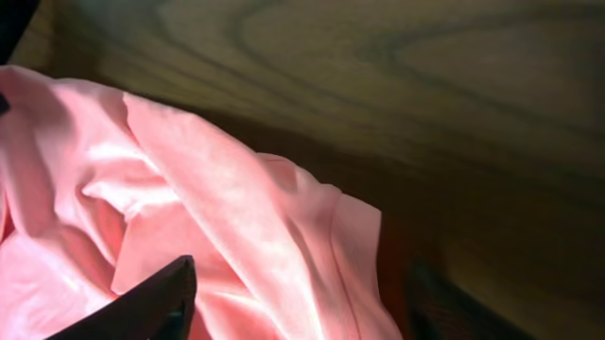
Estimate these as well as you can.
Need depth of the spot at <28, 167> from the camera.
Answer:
23.5 centimetres
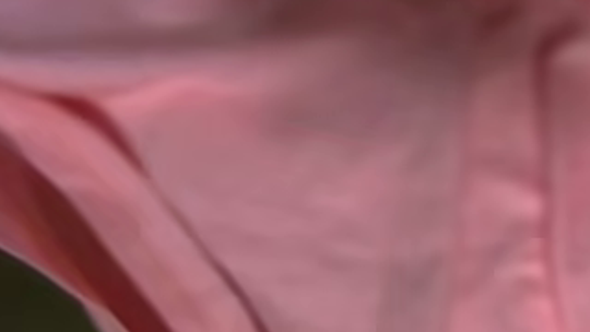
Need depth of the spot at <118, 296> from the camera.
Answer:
24.7 centimetres
